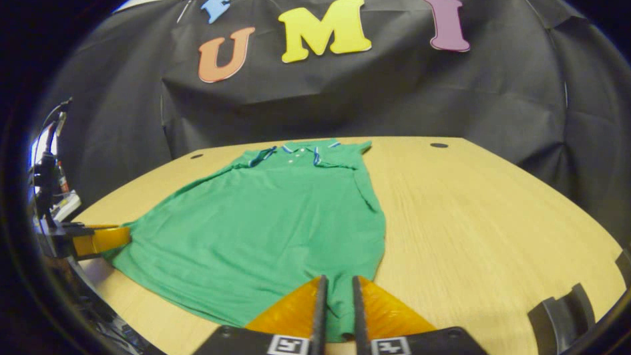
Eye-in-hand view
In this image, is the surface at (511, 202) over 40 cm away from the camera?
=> nope
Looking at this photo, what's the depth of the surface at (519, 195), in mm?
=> 233 mm
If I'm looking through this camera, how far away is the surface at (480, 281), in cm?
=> 12.3 cm
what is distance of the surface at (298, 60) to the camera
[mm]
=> 714 mm
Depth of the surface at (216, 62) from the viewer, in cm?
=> 78.6 cm
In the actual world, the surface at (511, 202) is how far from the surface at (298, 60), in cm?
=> 83.2 cm
